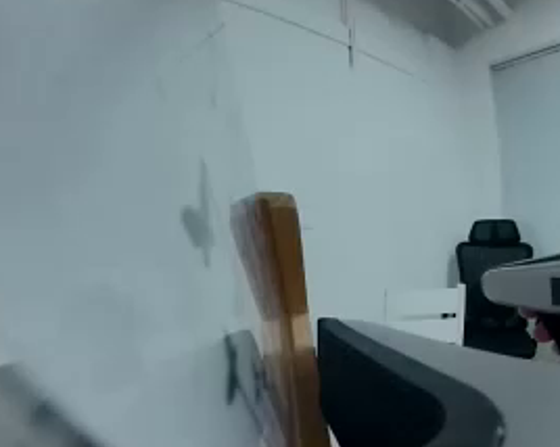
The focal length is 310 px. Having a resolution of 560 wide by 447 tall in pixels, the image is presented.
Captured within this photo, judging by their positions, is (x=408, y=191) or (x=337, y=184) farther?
(x=408, y=191)

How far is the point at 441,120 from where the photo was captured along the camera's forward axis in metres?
2.342

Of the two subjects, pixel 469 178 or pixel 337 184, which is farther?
pixel 469 178

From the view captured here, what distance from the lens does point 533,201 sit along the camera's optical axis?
212.0 cm

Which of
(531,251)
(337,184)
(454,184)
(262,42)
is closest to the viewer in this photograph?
(262,42)

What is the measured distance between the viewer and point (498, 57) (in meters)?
2.230

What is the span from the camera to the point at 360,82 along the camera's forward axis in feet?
5.981

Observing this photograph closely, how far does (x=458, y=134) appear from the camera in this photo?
2.492 metres

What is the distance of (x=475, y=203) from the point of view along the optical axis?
248.5 cm

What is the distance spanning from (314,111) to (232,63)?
512mm

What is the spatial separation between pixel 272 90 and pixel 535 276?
148.2 cm

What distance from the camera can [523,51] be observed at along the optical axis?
80.23 inches

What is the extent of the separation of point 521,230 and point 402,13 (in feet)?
6.498

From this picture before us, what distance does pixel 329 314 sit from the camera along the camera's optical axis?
1.670 meters

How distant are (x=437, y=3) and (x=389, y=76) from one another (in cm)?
150.0

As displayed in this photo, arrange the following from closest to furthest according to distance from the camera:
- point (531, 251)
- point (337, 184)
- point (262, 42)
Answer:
point (262, 42) → point (337, 184) → point (531, 251)

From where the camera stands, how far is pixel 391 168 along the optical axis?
1.961 metres

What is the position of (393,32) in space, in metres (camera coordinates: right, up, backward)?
(0.894, 1.419, -2.059)

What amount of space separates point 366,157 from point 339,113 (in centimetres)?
31.5

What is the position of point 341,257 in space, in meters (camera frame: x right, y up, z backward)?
(0.333, -0.190, -1.717)

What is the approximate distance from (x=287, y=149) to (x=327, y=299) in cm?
80.9

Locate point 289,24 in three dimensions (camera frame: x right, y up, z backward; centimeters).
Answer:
(6.7, 110.0, -152.9)

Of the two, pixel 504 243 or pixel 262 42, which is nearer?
pixel 262 42
